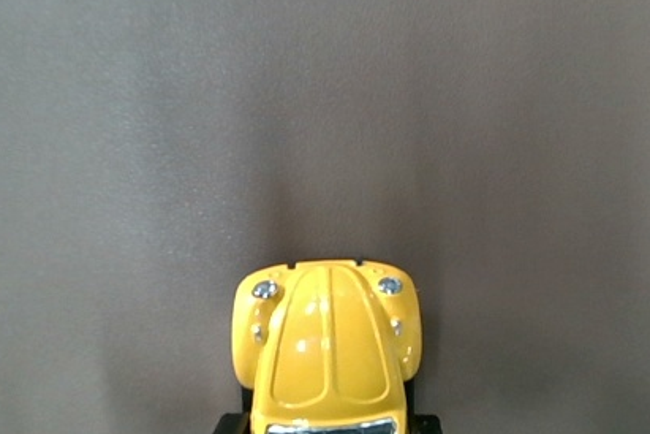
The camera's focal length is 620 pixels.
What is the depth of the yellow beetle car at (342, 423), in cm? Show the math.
True size: about 3.6 cm
Edge pixels: (250, 423), (407, 423)
Size in pixels = 407 - 250 = 157 px
Depth = focal length * true size / size in pixels = 620 * 3.6 / 157 = 14.2 cm
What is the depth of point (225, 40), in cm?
16.2
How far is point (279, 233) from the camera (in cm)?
16.8
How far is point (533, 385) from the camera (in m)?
0.180
